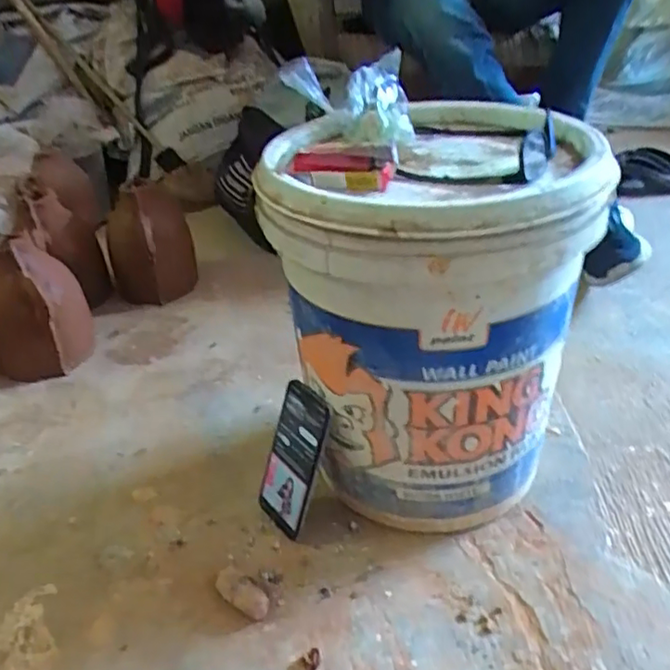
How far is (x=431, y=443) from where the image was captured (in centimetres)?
56.9

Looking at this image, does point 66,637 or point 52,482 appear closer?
point 66,637

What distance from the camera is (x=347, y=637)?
1.839 feet

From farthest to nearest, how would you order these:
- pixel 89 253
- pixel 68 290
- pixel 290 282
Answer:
pixel 89 253 → pixel 68 290 → pixel 290 282

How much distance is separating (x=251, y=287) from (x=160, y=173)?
1.490 ft

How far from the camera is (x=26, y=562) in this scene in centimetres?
64.2

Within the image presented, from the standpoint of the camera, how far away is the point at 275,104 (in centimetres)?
114.3

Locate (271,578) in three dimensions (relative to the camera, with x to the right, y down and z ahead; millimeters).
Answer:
(-64, 245, 610)

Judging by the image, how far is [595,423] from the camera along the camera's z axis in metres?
0.76

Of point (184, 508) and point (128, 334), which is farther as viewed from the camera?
point (128, 334)

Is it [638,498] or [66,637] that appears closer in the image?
[66,637]

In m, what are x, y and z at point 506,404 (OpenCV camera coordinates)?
(0.157, 0.064, 0.557)

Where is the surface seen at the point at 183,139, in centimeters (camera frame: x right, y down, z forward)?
(-39.3, -50.6, 156.9)

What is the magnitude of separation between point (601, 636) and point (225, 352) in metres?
0.64

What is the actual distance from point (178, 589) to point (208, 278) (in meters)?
0.69

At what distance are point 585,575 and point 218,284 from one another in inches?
32.59

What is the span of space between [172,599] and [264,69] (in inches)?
44.88

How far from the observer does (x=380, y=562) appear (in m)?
0.62

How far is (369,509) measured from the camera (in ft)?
2.15

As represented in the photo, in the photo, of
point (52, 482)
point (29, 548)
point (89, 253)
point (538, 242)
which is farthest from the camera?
point (89, 253)

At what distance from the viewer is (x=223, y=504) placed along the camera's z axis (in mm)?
694

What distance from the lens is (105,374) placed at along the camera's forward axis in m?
0.92

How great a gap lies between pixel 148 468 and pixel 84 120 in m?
1.08
